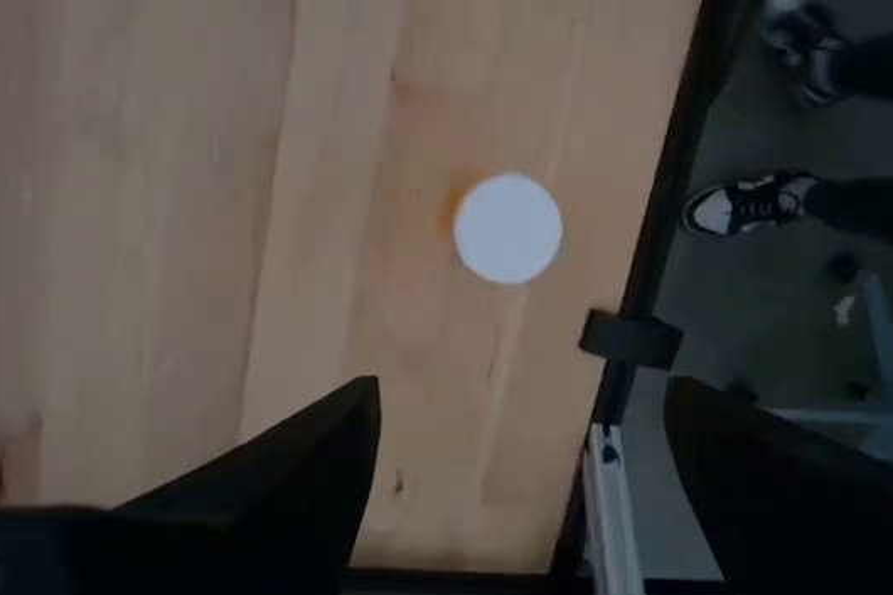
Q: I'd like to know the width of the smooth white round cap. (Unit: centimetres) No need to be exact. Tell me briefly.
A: 4 centimetres, roughly.
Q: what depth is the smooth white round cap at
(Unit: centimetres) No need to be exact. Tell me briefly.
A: About 22 centimetres.
